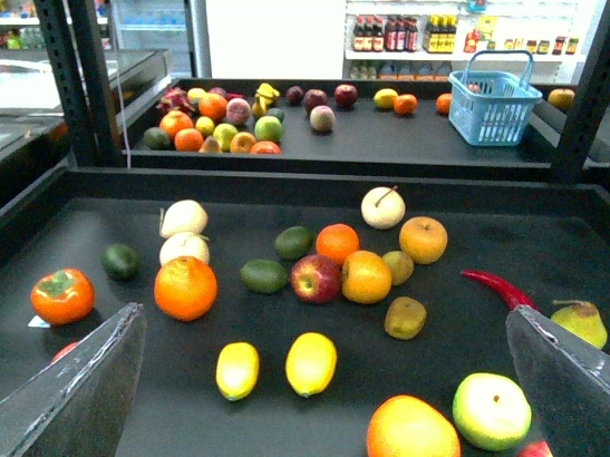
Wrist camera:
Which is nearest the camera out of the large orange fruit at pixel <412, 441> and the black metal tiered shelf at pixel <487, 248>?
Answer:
large orange fruit
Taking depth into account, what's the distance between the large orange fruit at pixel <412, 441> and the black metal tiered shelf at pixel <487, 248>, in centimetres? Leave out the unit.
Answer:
54.6
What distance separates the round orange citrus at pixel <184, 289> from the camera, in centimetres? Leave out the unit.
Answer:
65.7
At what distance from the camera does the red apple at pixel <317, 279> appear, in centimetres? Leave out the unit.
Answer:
71.1
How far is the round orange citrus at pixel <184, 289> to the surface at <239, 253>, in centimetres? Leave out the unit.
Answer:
21.2
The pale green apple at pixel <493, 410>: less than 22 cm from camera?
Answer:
No.
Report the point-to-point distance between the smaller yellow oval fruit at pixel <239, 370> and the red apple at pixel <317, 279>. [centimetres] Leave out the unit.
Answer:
20.2
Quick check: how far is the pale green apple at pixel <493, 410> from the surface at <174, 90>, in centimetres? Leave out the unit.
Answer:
143.0
